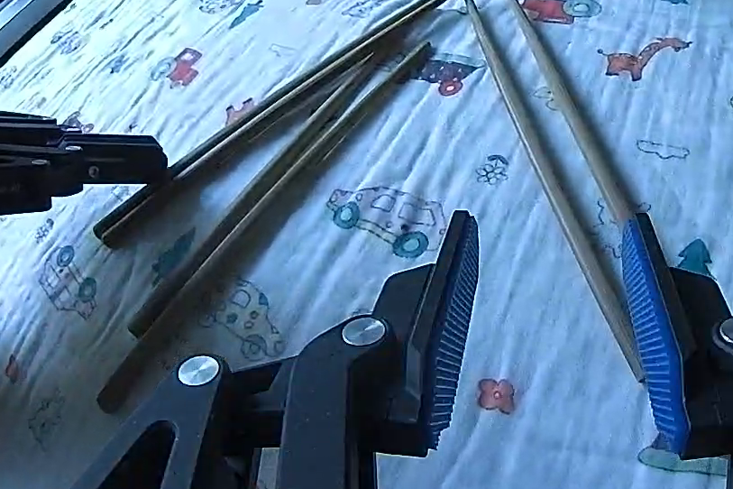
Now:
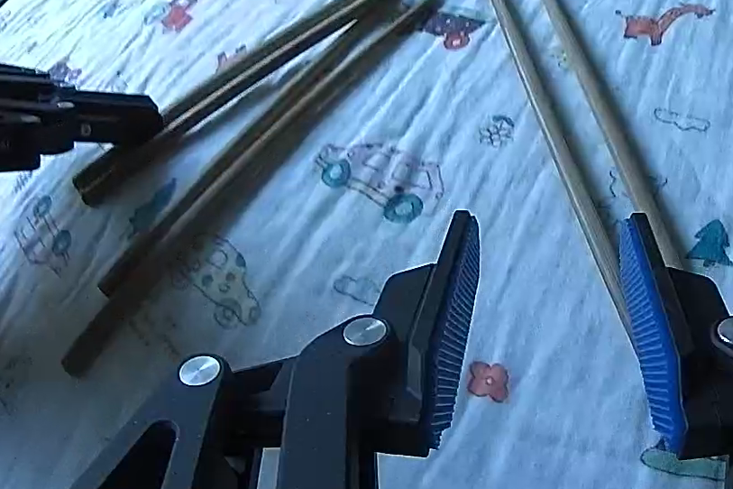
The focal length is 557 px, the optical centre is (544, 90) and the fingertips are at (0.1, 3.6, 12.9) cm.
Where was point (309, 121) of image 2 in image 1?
[318, 167]
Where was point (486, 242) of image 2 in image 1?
[487, 261]
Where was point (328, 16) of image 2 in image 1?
[327, 65]
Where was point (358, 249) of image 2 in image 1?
[371, 283]
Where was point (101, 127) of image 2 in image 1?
[108, 168]
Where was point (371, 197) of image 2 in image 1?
[379, 235]
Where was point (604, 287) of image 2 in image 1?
[596, 305]
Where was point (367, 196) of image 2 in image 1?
[376, 235]
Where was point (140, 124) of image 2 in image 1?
[146, 165]
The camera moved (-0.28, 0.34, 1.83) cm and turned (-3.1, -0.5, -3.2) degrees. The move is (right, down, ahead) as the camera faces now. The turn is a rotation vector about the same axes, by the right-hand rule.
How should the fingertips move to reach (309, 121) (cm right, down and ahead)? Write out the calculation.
Same point in image 1: (318, 167)
Lens distortion: too large to triangulate
Depth ≈ 21.3 cm
Right of the camera ≈ -9.6 cm
Down from the camera ≈ 1.3 cm
Offset = (right, down, depth) − fingertips = (-9.6, 1.3, 21.3) − (0.1, 3.6, 12.9) = (-9.7, -2.3, 8.4) cm
Between the fingers? no
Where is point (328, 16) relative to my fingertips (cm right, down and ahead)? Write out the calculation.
Same point in image 1: (327, 65)
Lens distortion: too large to triangulate
Depth ≈ 25.7 cm
Right of the camera ≈ -10.6 cm
Down from the camera ≈ -3.6 cm
Offset = (right, down, depth) − fingertips = (-10.6, -3.6, 25.7) − (0.1, 3.6, 12.9) = (-10.7, -7.2, 12.8) cm
Between the fingers? no
